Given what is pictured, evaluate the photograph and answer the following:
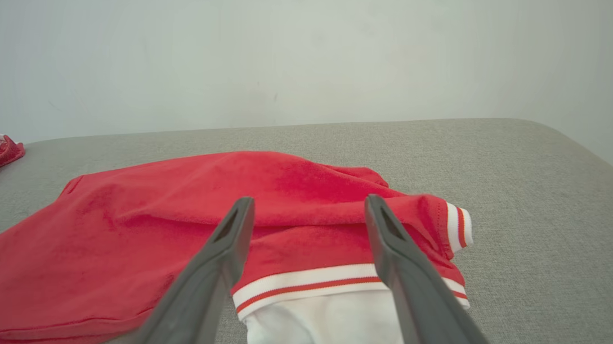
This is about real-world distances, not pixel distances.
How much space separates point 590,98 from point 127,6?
1.01 metres

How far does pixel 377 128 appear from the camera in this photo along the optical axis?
1.439ft

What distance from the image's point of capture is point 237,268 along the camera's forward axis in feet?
0.28

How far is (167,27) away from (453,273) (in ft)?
2.26

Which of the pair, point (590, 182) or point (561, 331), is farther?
point (590, 182)

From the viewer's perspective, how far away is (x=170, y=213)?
0.23 m

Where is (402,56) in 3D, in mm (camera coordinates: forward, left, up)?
(584, -200, 240)

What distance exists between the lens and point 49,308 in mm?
197

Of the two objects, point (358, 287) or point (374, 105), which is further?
point (374, 105)

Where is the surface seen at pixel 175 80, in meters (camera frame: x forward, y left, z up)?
(0.661, 0.298, 0.209)

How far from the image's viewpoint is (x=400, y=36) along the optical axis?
0.57 metres

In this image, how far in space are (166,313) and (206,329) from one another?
0.033 feet

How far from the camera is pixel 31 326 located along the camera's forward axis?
18.4 centimetres

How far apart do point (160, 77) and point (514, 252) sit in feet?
2.41

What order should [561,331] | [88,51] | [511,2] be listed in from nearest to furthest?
[561,331], [511,2], [88,51]

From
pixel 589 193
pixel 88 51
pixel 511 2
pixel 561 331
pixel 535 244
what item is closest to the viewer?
pixel 561 331

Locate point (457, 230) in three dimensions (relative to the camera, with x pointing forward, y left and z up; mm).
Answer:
(175, -100, -39)

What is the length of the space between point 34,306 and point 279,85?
0.55 metres

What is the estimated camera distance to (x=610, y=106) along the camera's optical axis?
57.6 centimetres

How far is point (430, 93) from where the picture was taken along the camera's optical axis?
613 millimetres

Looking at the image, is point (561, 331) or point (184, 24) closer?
point (561, 331)

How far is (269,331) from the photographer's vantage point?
0.16 metres

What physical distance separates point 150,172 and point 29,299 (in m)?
0.14
